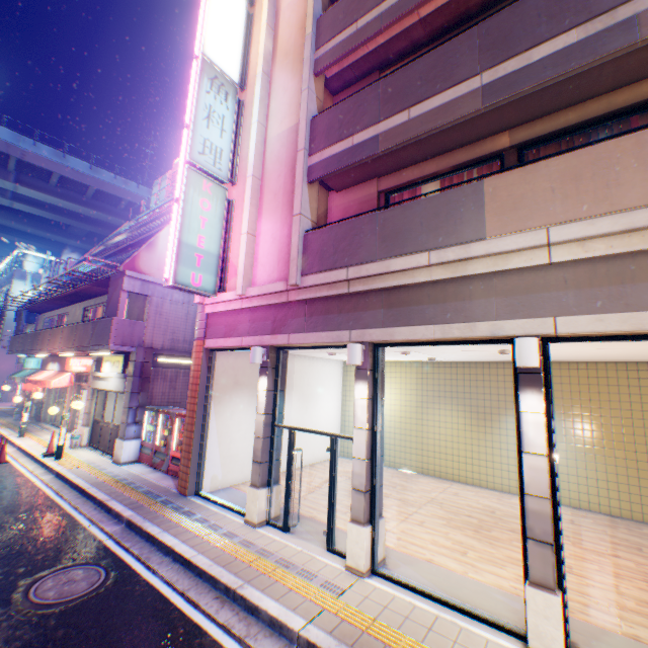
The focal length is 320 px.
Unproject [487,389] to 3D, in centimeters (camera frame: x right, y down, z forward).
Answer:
(593, 237, 1175)

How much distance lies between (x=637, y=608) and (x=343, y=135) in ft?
34.3

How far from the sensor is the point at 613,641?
4.57m

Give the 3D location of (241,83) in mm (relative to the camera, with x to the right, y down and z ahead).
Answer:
(-2778, -8094, 10906)

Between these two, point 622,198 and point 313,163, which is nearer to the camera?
point 622,198

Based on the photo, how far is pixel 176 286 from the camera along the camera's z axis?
27.4ft

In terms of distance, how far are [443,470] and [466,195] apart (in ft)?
34.0

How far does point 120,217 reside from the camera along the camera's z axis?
4306 centimetres

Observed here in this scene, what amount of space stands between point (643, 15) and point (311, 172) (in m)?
5.94

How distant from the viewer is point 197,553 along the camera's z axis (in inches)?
248

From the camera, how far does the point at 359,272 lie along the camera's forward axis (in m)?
6.66

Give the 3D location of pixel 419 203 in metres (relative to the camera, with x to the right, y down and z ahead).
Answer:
(1.80, -2.28, 6.10)

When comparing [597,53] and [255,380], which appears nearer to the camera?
[597,53]

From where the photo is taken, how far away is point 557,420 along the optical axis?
34.1 feet

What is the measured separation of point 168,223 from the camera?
15680 mm

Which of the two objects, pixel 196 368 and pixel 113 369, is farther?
pixel 113 369

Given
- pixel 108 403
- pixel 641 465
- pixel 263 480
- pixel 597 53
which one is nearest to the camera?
pixel 597 53

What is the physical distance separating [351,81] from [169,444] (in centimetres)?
1291

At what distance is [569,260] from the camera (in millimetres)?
4641

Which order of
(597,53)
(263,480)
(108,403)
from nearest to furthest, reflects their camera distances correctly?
(597,53), (263,480), (108,403)

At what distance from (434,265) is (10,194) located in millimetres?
54328

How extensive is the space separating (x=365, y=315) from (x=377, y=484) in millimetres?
3311

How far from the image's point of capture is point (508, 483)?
10.9 m
